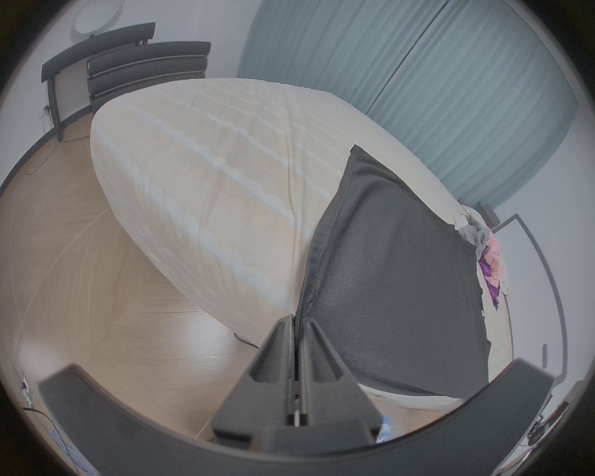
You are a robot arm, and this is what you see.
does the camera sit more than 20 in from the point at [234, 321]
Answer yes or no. no
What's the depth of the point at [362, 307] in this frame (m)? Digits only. 0.140
